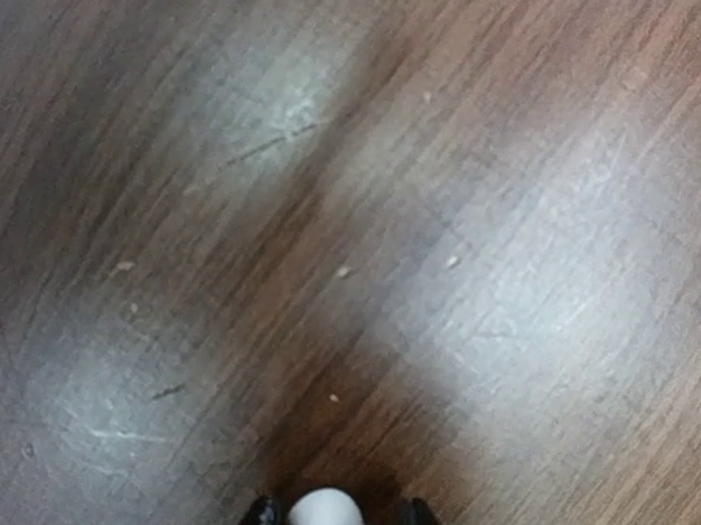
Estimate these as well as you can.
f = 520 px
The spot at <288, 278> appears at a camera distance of 94 mm.
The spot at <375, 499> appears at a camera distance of 99 mm.
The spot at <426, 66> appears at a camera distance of 91 mm.
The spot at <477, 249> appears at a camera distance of 95 mm.
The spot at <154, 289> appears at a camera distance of 93 mm.
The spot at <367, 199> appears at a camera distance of 93 mm.
